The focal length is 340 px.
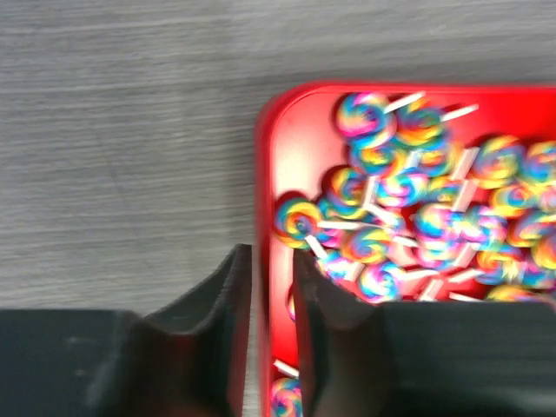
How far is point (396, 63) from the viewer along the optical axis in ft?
0.538

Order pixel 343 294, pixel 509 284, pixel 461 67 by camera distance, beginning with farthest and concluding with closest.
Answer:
pixel 509 284 → pixel 461 67 → pixel 343 294

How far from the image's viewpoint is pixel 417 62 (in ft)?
0.540

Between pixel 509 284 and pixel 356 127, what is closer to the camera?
pixel 356 127

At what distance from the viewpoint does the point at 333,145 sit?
6.44 inches

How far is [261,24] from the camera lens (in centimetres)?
15.3

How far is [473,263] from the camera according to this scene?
0.188 m

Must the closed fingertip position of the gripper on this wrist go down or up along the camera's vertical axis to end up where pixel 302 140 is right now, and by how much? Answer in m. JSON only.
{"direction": "up", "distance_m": 0.051}

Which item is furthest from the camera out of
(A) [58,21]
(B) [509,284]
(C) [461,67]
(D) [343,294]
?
(B) [509,284]

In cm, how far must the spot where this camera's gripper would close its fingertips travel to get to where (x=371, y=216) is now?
5.6

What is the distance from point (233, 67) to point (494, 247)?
0.544 ft

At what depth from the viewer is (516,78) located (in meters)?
0.172

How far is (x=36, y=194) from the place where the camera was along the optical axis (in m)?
0.164

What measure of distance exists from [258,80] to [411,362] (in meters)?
0.145

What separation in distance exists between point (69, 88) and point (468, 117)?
7.39 inches

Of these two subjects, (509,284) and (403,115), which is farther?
(509,284)

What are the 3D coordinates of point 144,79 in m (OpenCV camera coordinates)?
(-0.061, -0.060, 0.155)

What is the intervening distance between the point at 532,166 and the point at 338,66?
0.112 meters

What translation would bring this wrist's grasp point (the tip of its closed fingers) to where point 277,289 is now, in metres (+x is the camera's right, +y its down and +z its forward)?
(0.003, 0.024, 0.033)

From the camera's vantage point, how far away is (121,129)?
0.160 m

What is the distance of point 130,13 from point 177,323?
0.465ft

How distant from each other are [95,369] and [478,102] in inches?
7.31

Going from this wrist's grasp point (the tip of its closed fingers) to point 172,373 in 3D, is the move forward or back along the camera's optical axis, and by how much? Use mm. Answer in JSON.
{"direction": "back", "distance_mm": 95}

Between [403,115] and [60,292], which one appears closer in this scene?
[403,115]

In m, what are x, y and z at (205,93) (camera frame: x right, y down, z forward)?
(-0.034, -0.055, 0.159)

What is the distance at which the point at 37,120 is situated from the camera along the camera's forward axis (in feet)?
0.508

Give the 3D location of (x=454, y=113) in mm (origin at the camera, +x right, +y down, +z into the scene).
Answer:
(85, -47, 163)
